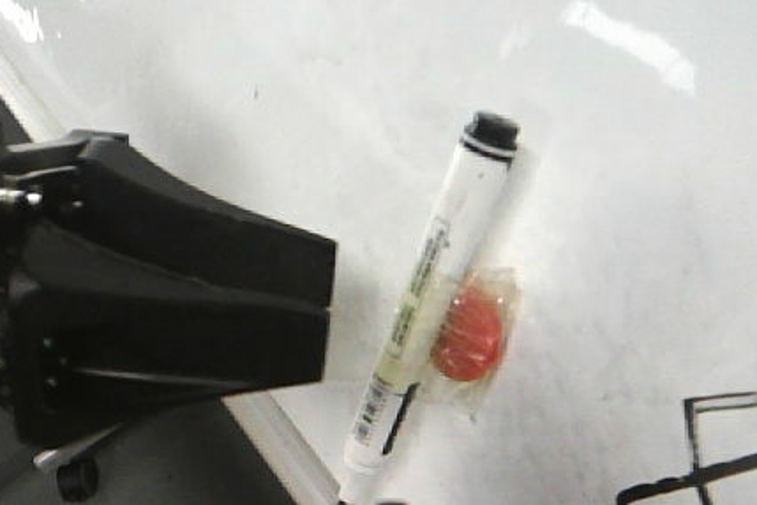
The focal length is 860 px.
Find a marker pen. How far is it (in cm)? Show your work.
Position in the image: (470, 191)
Edge pixels: (405, 286), (449, 302)
Apparent size = √((449 − 405)² + (302 − 286)²) = 47 px
Real size ≈ 1.3 cm
Distance = focal length × real size / apparent size = 860 × 1.3 / 47 = 23.8 cm
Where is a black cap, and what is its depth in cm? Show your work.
Position in the image: (489, 129)
Edge pixels: (471, 123), (515, 138)
Apparent size = √((515 − 471)² + (138 − 123)²) = 46 px
Real size ≈ 1.2 cm
Distance = focal length × real size / apparent size = 860 × 1.2 / 46 = 22.4 cm
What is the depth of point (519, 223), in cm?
25.2
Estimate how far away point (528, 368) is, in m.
0.254
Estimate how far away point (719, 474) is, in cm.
21.6
